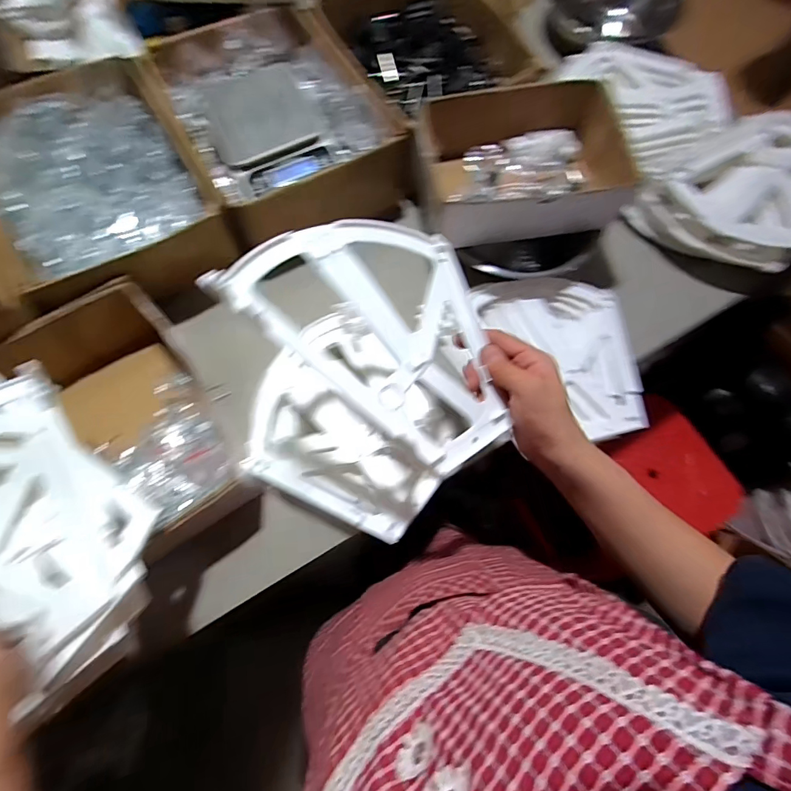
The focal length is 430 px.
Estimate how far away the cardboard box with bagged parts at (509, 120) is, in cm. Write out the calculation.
Edges: (416, 178), (628, 149)
Real span ≈ 28.8 cm
Span in the image = √((628 − 416)² + (178 − 149)²) = 214 px
Distance from the camera = focal length × real span ÷ span in the image = 430 × 28.8 ÷ 214 = 57.9 cm
